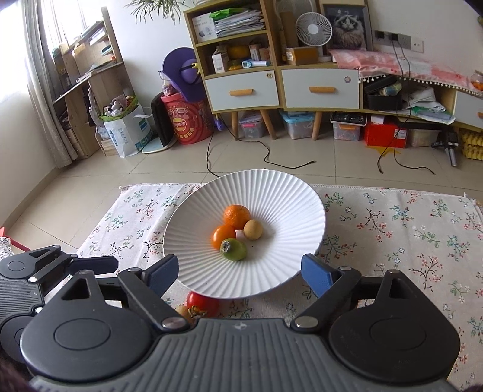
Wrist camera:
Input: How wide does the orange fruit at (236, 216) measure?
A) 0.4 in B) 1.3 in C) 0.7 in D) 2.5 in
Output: B
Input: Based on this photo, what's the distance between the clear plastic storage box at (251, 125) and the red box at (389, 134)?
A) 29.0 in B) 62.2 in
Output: A
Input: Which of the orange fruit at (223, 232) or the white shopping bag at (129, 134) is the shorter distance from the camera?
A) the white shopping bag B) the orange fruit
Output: B
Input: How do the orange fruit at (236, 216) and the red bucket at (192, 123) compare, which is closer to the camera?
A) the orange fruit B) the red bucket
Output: A
